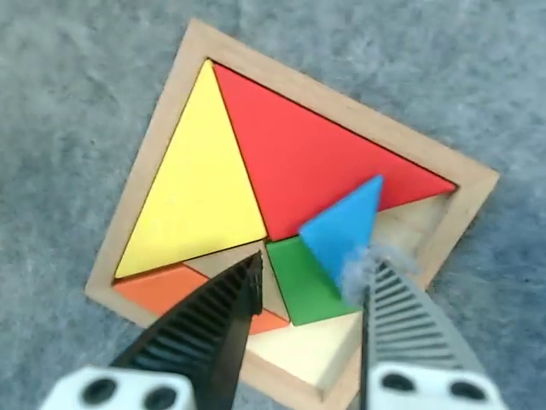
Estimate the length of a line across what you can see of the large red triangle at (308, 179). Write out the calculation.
Real size ~ 4.8 cm
Edges: (278, 239), (336, 124)
Size in pixels = sqrt((336 - 278)**2 + (239 - 124)**2) = 129 px
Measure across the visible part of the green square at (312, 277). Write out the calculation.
Real size ~ 3.5 cm
Edges: (298, 237), (326, 318)
Size in pixels = sqrt((326 - 298)**2 + (318 - 237)**2) = 86 px
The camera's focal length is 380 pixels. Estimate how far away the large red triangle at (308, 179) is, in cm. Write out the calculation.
Distance from the camera = focal length * real size / size in pixels = 380 * 4.8 / 129 = 14.1 cm
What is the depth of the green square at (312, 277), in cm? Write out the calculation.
Distance from the camera = focal length * real size / size in pixels = 380 * 3.5 / 86 = 15.5 cm
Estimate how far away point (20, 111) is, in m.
0.166
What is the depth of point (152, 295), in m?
0.164
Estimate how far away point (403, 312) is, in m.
0.094
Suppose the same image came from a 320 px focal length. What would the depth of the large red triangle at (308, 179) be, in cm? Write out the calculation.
Distance from the camera = focal length * real size / size in pixels = 320 * 4.8 / 129 = 11.9 cm
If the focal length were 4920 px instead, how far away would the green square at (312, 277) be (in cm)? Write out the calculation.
Distance from the camera = focal length * real size / size in pixels = 4920 * 3.5 / 86 = 200.2 cm
